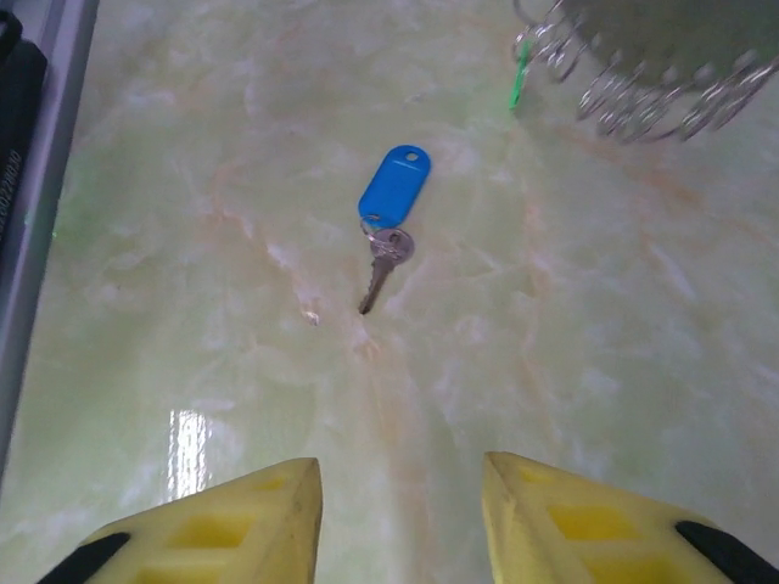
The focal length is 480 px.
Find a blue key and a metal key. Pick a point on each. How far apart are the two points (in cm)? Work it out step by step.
Blue key: pixel (387, 200), depth ≈ 21.3 cm
Metal key: pixel (391, 243), depth ≈ 20.7 cm
Offset in the image plane ≈ 2.0 cm
Depth offset = 21.3 − 20.7 = 0.6 cm
Straight-line distance = √(offset in the image plane² + depth offset²) = √(2.0² + 0.6²) = 2.1 cm
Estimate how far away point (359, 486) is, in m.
0.168
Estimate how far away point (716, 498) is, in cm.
16.5
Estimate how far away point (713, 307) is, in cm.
19.4
